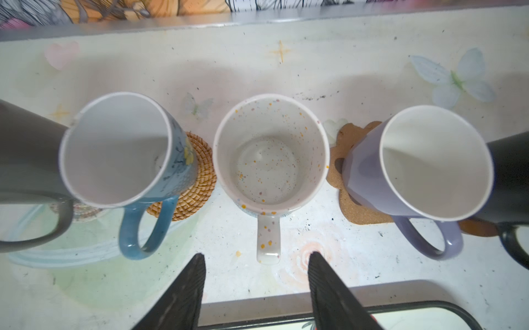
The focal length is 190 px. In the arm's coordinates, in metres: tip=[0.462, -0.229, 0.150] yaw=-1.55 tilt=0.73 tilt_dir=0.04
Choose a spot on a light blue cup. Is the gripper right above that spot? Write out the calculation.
Light blue cup: at (105, 136)
Where the gripper would land: (257, 249)
Gap right in the picture ≈ -0.129 m
Gap up in the picture ≈ 0.085 m
Picture right, in the arm's axes = (cos(yaw), sin(yaw)) = (cos(-1.55), sin(-1.55)) = (0.021, -1.000)
Picture up, in the arm's axes = (-sin(yaw), cos(yaw)) = (1.000, 0.021)
Move = gap right × picture right + gap up × picture up = -0.129 × (0.021, -1.000) + 0.085 × (1.000, 0.021) = (0.082, 0.131) m
Target = tip + move = (0.462, -0.229) + (0.082, 0.131) = (0.544, -0.098) m
Length of the move = √(0.082² + 0.131²) = 0.155 m
Lined up (within 0.02 m)? 0.155 ≥ 0.02, so no
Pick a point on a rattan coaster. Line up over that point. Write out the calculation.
Rattan coaster: at (193, 197)
Where the gripper would land: (257, 249)
Gap right in the picture ≈ -0.080 m
Gap up in the picture ≈ 0.043 m
Picture right, in the arm's axes = (cos(yaw), sin(yaw)) = (cos(-1.55), sin(-1.55)) = (0.021, -1.000)
Picture up, in the arm's axes = (-sin(yaw), cos(yaw)) = (1.000, 0.021)
Move = gap right × picture right + gap up × picture up = -0.080 × (0.021, -1.000) + 0.043 × (1.000, 0.021) = (0.041, 0.081) m
Target = tip + move = (0.462, -0.229) + (0.041, 0.081) = (0.503, -0.148) m
Length of the move = √(0.041² + 0.081²) = 0.091 m
Lined up before moving (within 0.02 m)? 0.091 ≥ 0.02, so no
